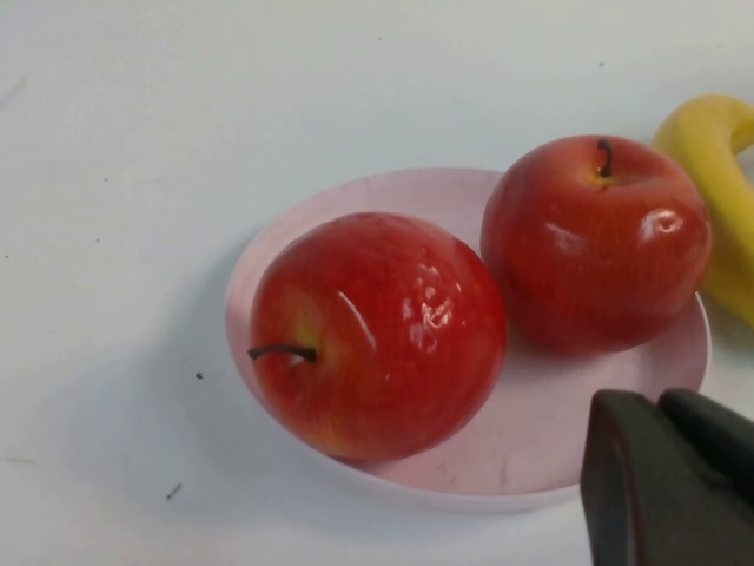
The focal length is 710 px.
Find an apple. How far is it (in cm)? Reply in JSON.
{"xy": [595, 238], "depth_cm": 23.3}
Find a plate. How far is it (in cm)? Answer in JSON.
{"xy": [514, 459], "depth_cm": 24.8}
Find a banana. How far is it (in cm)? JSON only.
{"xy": [708, 130], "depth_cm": 32.3}
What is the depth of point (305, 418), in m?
0.213
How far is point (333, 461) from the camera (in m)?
0.230
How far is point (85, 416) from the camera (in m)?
0.266
